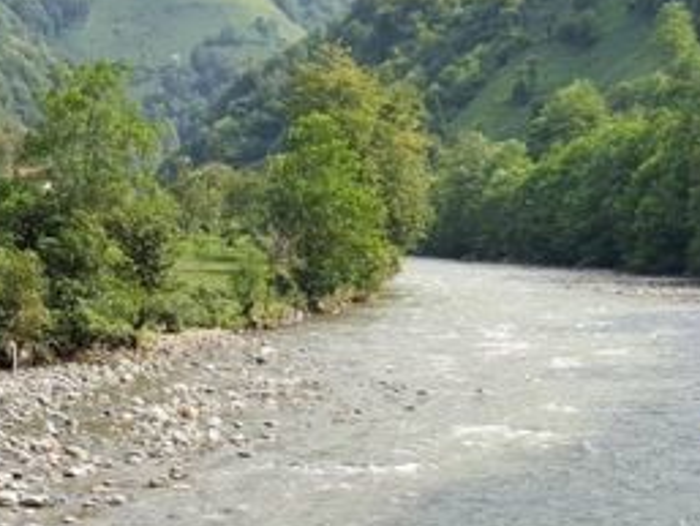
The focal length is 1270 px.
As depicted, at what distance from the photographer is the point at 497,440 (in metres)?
33.1

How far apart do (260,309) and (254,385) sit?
18.5m

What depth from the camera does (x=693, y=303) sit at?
230ft

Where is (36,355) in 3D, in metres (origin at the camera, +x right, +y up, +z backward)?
(-10.95, -3.32, -46.08)

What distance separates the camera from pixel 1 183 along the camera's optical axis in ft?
165

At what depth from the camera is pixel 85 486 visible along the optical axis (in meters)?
28.5

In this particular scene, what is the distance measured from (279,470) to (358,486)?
252 centimetres

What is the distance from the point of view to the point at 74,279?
49.1 meters

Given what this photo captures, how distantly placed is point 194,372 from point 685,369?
1731 centimetres

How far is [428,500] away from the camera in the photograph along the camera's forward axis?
89.2 feet

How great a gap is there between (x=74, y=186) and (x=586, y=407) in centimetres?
2458

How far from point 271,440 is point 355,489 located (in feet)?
18.9

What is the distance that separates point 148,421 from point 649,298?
45826mm

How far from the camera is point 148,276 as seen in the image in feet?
178

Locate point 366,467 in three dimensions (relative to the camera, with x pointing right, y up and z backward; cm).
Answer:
(42, -489, -3020)

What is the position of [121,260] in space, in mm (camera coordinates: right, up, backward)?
(-9051, 55, -52115)

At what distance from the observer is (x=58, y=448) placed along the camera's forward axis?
104 feet

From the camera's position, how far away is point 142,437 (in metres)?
33.3
